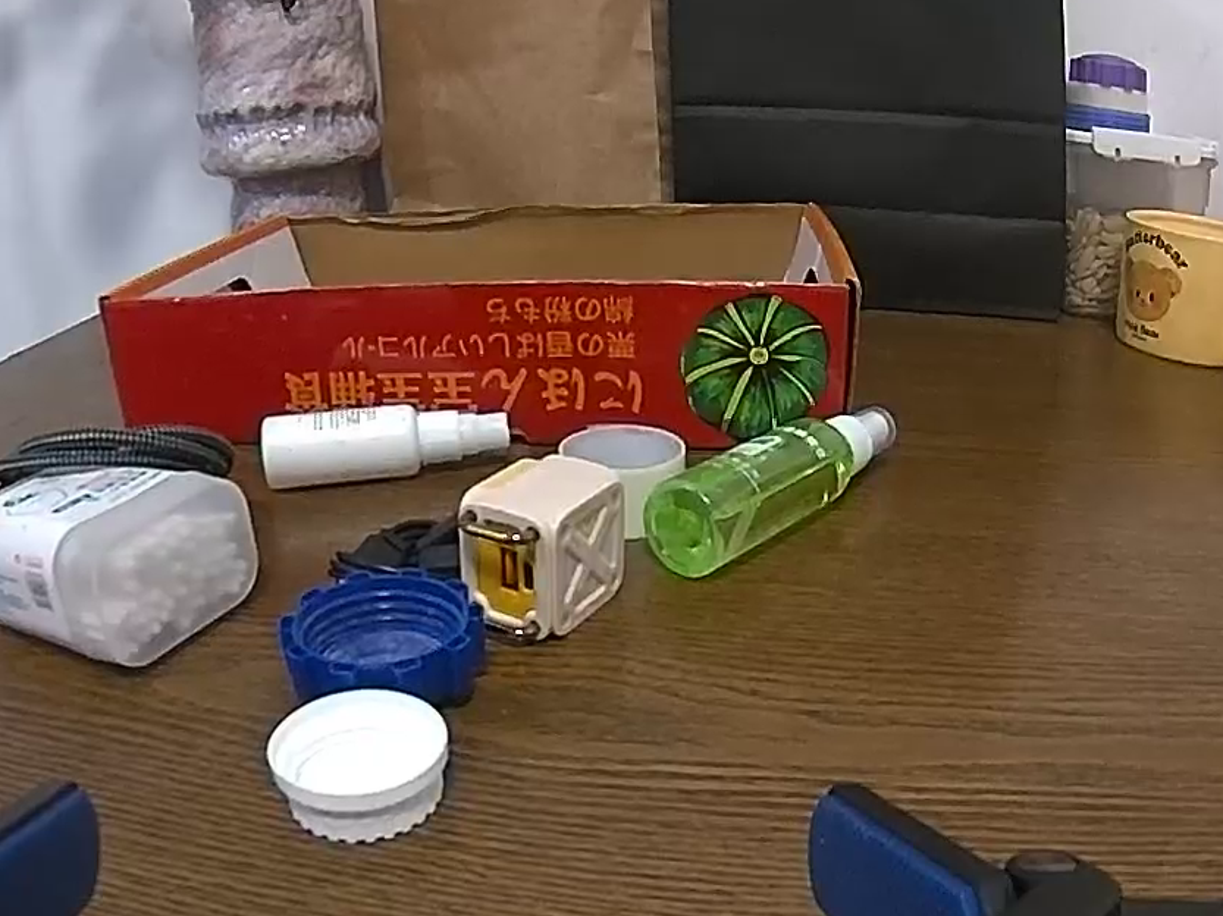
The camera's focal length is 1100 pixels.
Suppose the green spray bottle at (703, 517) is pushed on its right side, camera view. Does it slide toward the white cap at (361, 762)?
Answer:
yes
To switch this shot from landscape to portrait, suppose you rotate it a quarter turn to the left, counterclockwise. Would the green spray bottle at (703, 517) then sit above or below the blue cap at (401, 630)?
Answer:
above
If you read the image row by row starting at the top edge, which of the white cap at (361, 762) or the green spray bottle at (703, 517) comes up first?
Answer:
the green spray bottle
